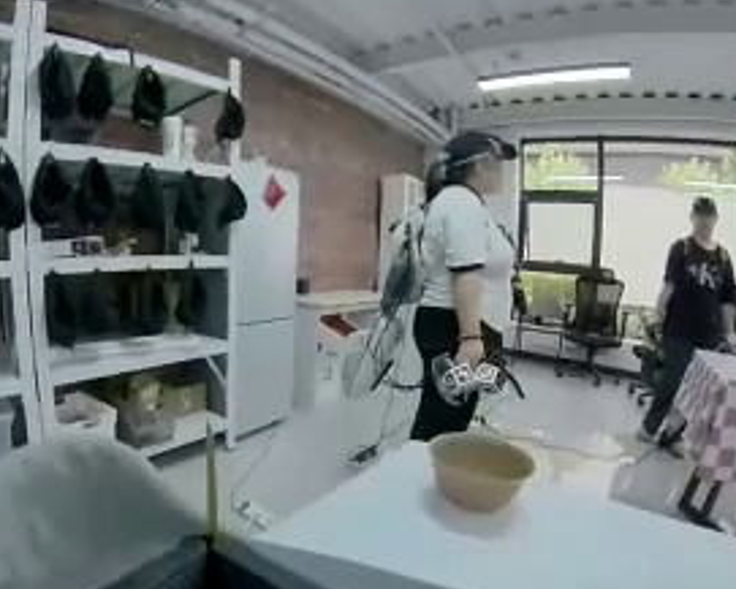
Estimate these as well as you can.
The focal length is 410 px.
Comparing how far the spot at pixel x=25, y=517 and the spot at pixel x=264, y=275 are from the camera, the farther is the spot at pixel x=264, y=275.
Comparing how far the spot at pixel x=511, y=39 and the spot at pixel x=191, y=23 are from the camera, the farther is the spot at pixel x=511, y=39.
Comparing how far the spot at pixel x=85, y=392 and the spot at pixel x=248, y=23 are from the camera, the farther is the spot at pixel x=248, y=23.
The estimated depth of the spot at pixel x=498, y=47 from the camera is 3.44 metres.
